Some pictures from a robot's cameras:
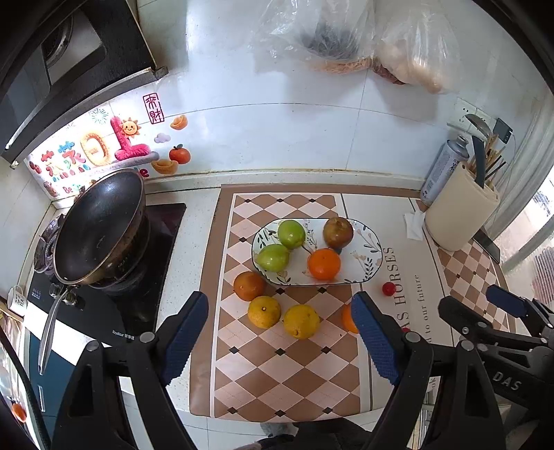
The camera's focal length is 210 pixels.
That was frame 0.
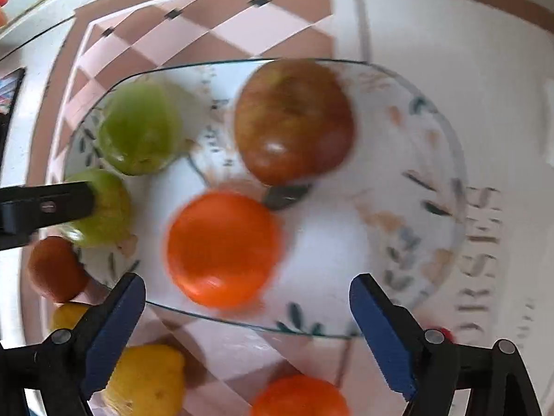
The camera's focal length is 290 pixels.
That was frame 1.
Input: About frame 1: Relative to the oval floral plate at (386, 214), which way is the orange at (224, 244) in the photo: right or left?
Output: left
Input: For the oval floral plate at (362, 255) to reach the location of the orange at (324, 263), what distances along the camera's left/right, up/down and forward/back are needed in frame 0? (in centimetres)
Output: left: 10.0 cm; down: 0.6 cm; back: 5.9 cm
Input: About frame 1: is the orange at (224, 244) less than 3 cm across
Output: no
